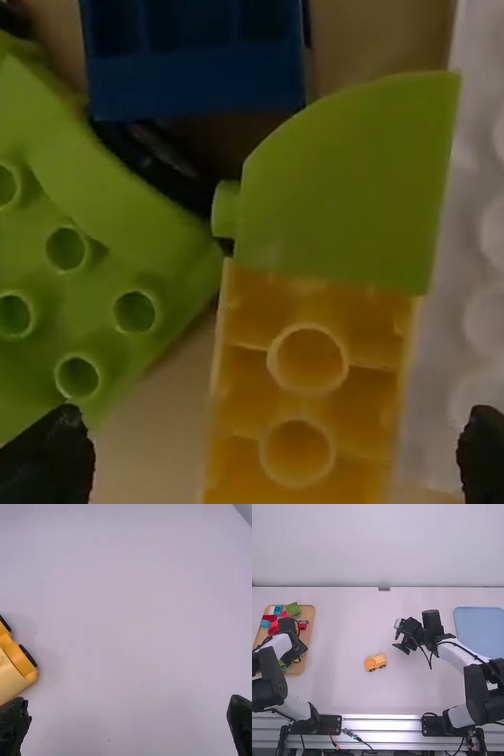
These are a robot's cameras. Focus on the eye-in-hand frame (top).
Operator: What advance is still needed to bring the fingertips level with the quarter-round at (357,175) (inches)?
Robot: Ignoring sideways offset, the quarter-round at (357,175) is ahead of the fingertips along the tool axis by 0.4 inches.
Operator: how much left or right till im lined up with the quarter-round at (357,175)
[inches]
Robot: The arm's lateral step to align the jaws with the quarter-round at (357,175) is 0.5 inches to the right.
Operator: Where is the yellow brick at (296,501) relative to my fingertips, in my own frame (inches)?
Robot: Your fingertips get to the yellow brick at (296,501) if you move the hand 0.1 inches to the right, 0.5 inches down and 0.1 inches back.
